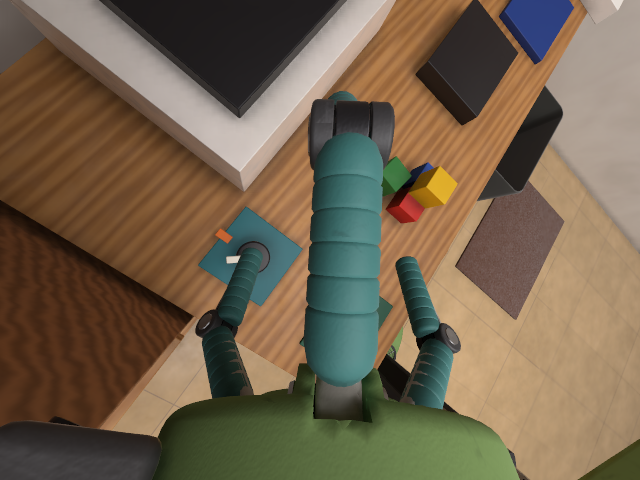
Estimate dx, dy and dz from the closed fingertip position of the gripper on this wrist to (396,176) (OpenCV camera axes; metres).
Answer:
(0.154, -0.124, 0.348)

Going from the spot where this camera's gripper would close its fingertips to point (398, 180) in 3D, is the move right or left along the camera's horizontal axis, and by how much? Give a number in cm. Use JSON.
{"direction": "right", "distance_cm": 15.8}

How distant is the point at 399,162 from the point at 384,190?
64 millimetres

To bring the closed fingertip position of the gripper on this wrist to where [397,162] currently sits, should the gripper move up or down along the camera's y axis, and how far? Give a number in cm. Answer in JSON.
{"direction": "up", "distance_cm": 15.3}

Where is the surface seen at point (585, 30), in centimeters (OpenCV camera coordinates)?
(150.9, -119.1, 129.5)

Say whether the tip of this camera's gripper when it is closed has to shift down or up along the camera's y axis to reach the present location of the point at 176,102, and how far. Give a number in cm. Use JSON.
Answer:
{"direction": "up", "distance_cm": 17.2}

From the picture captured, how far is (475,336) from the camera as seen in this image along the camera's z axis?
1626 millimetres

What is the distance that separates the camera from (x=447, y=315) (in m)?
1.562

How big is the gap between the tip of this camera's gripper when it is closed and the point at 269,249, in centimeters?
33.6

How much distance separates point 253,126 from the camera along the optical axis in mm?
328

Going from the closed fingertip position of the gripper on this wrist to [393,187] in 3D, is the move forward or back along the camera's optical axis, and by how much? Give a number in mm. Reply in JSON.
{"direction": "forward", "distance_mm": 345}

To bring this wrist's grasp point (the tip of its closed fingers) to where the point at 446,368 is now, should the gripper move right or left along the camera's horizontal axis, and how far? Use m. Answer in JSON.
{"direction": "right", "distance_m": 0.047}

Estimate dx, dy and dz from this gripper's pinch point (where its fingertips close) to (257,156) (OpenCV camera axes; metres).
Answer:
(-0.102, -0.118, 0.218)

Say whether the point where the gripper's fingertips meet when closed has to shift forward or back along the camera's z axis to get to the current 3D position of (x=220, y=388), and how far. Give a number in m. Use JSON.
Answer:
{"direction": "back", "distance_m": 0.047}

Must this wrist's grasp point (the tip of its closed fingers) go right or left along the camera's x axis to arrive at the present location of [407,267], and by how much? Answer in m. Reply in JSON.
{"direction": "right", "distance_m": 0.046}

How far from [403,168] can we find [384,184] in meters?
0.051

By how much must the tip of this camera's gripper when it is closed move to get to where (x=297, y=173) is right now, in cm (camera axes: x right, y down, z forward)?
(-5.4, -12.9, 34.6)

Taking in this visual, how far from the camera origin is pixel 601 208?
204.6 centimetres

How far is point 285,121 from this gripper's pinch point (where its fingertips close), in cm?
28.8

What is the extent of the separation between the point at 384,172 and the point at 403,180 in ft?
0.155
